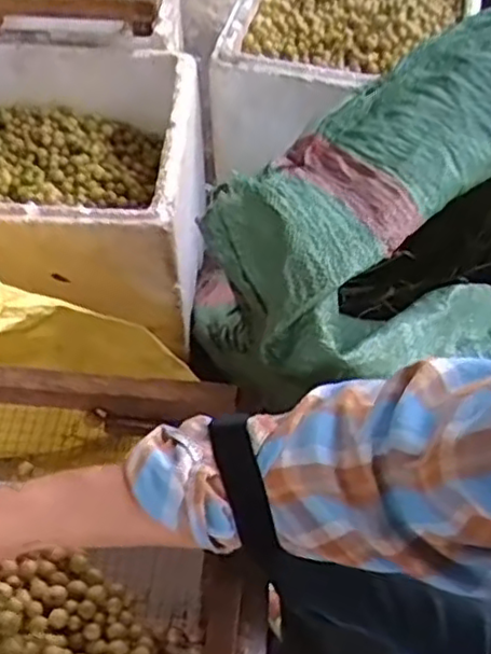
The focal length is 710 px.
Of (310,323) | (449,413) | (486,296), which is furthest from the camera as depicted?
(486,296)

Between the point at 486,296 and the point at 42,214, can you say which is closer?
the point at 486,296

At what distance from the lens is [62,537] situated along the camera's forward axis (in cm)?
38.2

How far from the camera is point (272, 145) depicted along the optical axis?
1.132m

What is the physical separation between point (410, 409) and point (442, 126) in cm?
23.6

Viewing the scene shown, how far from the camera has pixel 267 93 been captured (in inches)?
42.20

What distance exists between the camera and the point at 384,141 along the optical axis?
495 millimetres

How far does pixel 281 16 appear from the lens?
1256 mm

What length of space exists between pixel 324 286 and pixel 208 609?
25.5 cm

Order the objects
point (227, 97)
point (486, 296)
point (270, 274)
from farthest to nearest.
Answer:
1. point (227, 97)
2. point (486, 296)
3. point (270, 274)

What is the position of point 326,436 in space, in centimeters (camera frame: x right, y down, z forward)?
(4.3, 5.9, 37.4)

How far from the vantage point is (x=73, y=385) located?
600mm

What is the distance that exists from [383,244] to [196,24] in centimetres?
157.8

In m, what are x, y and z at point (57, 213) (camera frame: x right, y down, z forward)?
(-0.211, -0.126, 0.845)

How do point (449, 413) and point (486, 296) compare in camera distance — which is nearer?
point (449, 413)

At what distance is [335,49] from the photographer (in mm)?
1233

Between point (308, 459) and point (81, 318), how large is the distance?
532mm

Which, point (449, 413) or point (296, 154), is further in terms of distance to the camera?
point (296, 154)

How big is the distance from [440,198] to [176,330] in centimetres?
54.3

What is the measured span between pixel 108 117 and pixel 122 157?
97mm

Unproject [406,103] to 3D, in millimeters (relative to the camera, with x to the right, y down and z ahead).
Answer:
(115, -157, 517)

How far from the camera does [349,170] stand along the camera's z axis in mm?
487

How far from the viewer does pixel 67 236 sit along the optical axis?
861 millimetres
